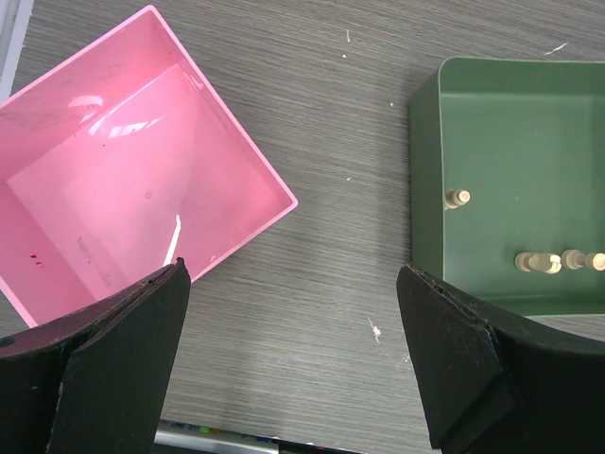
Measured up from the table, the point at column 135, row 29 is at 0.068 m.
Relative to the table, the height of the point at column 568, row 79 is 0.031 m.
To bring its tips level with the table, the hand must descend 0.146 m.
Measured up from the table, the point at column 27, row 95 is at 0.072 m.
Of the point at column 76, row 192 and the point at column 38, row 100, the point at column 76, row 192 is lower.
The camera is 0.296 m above the table.
